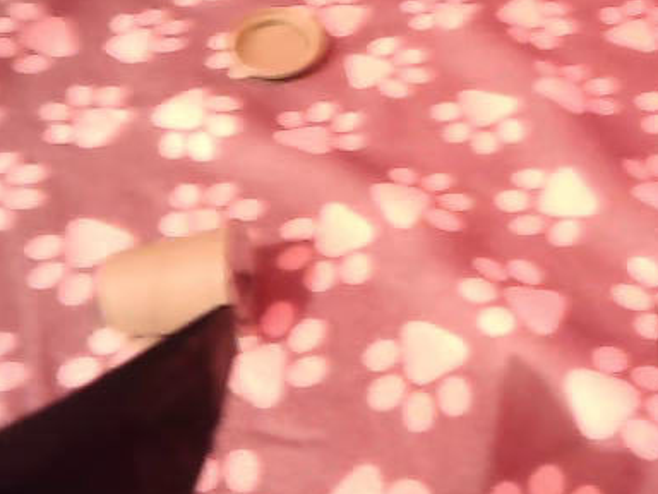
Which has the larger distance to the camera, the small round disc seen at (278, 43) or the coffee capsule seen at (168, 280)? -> The small round disc, it's more distant.
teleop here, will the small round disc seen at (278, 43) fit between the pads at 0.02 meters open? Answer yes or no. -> no
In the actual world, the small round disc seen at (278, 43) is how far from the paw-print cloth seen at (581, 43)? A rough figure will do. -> It's about 0.12 meters.
